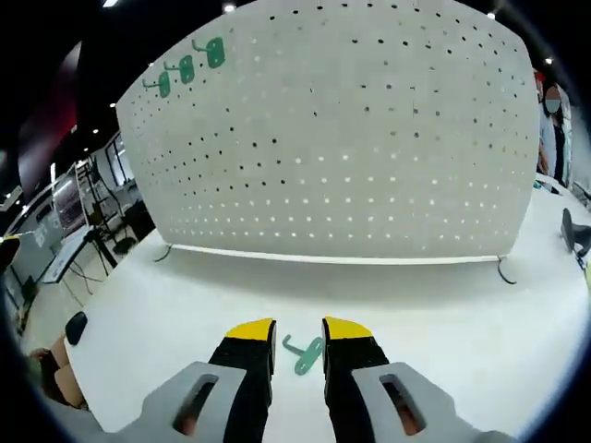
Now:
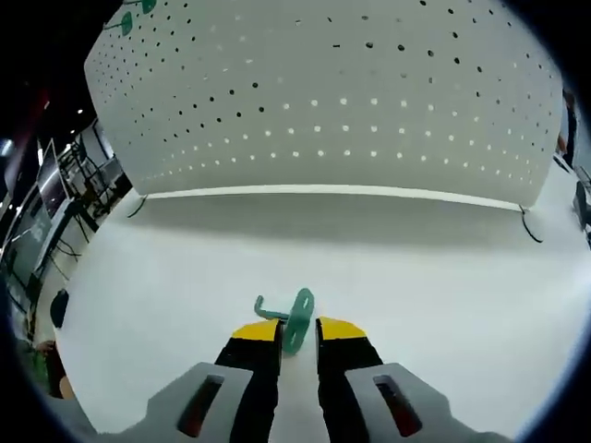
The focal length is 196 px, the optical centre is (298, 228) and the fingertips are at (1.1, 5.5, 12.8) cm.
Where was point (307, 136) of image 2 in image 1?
[317, 206]
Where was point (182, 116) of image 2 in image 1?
[212, 176]
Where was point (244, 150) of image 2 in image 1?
[264, 214]
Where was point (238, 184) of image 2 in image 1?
[256, 248]
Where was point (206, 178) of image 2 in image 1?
[228, 233]
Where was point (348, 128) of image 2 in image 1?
[350, 201]
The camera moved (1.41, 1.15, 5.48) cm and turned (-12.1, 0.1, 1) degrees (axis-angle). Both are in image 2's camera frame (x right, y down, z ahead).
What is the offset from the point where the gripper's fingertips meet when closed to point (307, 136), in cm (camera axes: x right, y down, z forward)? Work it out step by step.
Same point in image 1: (317, 206)
Lens distortion: too large to triangulate
Depth ≈ 17.2 cm
Right of the camera ≈ 0.8 cm
Down from the camera ≈ -8.8 cm
From the fingertips = (right, down, depth) - fingertips = (0.8, -8.8, 17.2) - (1.1, 5.5, 12.8) = (-0.3, -14.3, 4.4) cm
Between the fingers? no
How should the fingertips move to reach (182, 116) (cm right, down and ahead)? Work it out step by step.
Same point in image 1: (212, 176)
Lens distortion: too large to triangulate
Depth ≈ 17.4 cm
Right of the camera ≈ -13.9 cm
Down from the camera ≈ -13.3 cm
From the fingertips = (right, down, depth) - fingertips = (-13.9, -13.3, 17.4) - (1.1, 5.5, 12.8) = (-15.0, -18.8, 4.6) cm
Between the fingers? no
